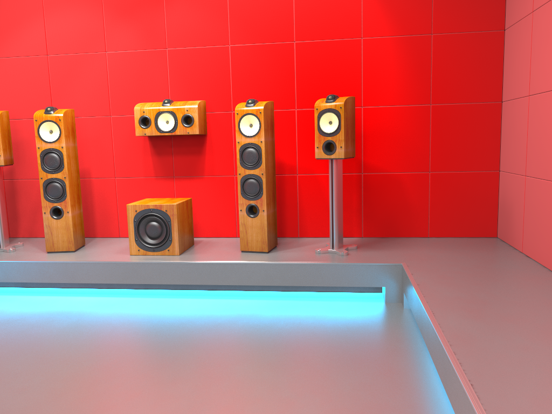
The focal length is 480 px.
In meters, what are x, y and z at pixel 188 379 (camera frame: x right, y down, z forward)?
(-0.38, 0.75, 2.07)

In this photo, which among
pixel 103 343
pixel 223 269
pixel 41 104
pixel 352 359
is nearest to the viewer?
pixel 352 359

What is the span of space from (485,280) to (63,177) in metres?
2.83

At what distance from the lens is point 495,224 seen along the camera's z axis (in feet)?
11.8

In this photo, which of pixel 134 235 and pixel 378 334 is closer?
pixel 378 334

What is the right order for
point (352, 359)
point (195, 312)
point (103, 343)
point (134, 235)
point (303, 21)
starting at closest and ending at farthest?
1. point (352, 359)
2. point (103, 343)
3. point (195, 312)
4. point (134, 235)
5. point (303, 21)

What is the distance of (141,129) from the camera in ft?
11.8

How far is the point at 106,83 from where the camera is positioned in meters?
3.83

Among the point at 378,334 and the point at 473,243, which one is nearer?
the point at 378,334

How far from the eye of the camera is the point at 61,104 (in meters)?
3.90

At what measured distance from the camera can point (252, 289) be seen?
10.8 feet

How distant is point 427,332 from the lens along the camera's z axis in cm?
209

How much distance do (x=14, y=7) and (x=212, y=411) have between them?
3.63 meters

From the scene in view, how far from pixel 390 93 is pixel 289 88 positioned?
76 centimetres

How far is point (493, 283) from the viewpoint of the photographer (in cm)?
249

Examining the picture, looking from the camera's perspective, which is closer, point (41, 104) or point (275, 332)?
point (275, 332)

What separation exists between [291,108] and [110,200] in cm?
167

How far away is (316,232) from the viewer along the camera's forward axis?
3.77 meters

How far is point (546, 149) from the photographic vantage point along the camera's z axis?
273 cm

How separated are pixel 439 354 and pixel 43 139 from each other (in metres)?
2.92

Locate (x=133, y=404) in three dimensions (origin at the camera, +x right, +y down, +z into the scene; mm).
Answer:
(-561, 780, 1887)

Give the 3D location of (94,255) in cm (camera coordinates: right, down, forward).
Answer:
(-129, 34, 338)

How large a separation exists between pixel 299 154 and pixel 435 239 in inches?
47.7
